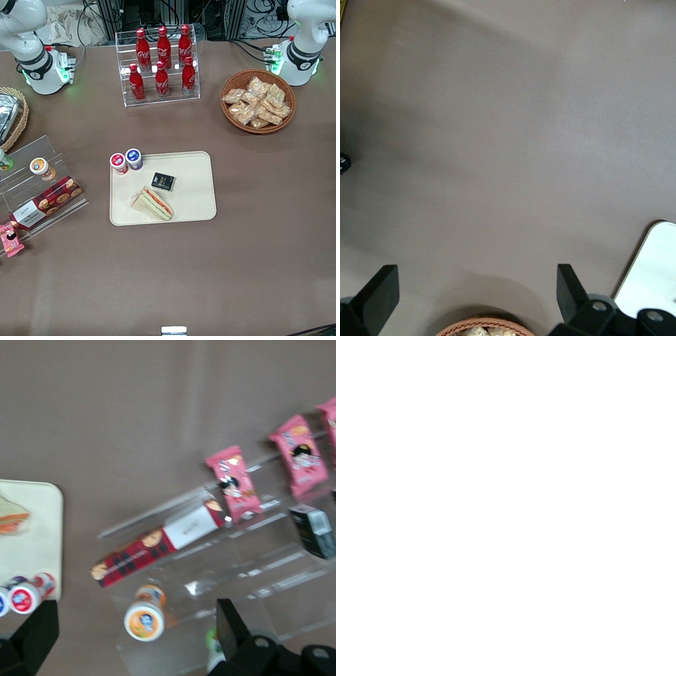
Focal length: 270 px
How far is the orange-capped bottle at (146, 620) beyond where the jaws currently end, along the gripper axis, in centimeters? Round it. Write numbers in words.
twenty-one centimetres

As seen by the hand camera, should the hand move up or down to line up on the orange-capped bottle at (146, 620)?
down

